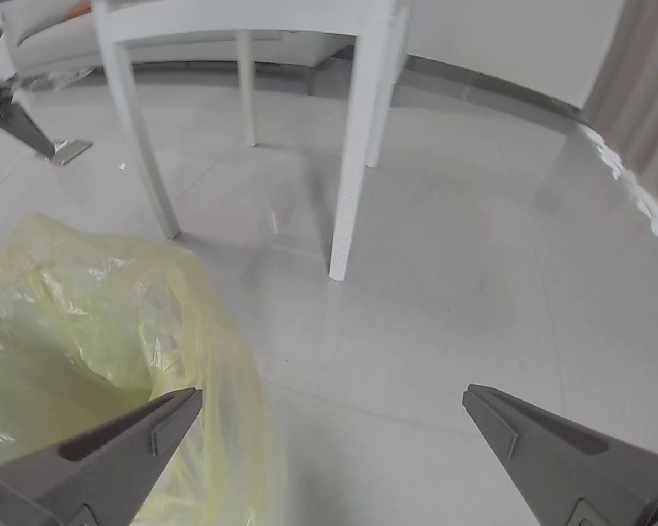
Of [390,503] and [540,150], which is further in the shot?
[540,150]

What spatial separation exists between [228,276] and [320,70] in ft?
4.40

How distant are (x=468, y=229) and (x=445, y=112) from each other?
0.74 m

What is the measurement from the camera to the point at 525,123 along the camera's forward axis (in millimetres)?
1115

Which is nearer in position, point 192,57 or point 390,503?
point 390,503

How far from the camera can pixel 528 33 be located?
107.0 centimetres

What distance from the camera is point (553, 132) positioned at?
43.23 inches

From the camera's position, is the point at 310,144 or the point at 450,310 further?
the point at 310,144

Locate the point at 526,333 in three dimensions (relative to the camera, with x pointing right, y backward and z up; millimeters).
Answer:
(333, -419, -122)

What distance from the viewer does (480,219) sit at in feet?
1.98

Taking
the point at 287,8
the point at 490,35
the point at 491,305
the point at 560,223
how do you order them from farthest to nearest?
the point at 490,35 → the point at 560,223 → the point at 491,305 → the point at 287,8

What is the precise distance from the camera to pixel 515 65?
1224 mm

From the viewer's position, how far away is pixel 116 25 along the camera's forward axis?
0.740 feet

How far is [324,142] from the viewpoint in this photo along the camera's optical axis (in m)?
0.79

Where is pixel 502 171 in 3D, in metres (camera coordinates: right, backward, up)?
(0.532, -0.768, 0.277)

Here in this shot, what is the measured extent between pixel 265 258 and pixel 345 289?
152 mm

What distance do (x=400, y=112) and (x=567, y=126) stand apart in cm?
112.9

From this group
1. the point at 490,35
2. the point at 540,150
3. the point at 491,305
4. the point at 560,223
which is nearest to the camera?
the point at 491,305

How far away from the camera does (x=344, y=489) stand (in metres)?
0.28

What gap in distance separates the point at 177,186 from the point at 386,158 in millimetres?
545

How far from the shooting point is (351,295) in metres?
0.46

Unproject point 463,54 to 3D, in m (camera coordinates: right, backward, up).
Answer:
(0.759, -1.289, 1.168)

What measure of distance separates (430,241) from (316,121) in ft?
1.92
